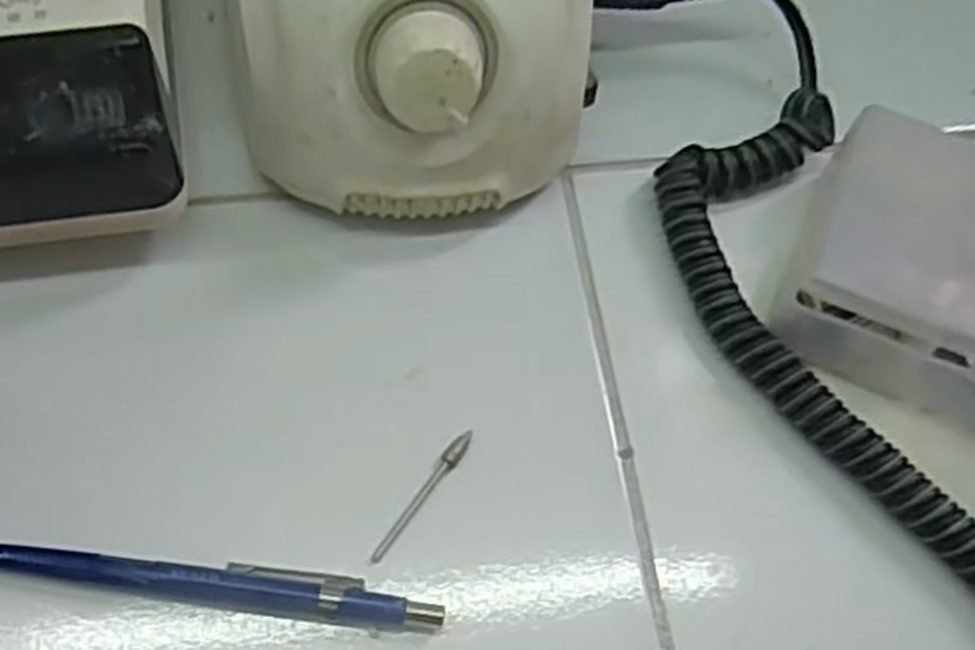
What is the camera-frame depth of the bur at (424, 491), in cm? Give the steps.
Edges: (470, 429), (375, 565)
Physical size across the line of sight: about 4.6 cm
Size in pixels = sqrt((470 - 375)^2 + (565 - 429)^2) = 166 px
Focal length: about 970 px
Distance = focal length * physical size / size in pixels = 970 * 4.6 / 166 = 26.9 cm
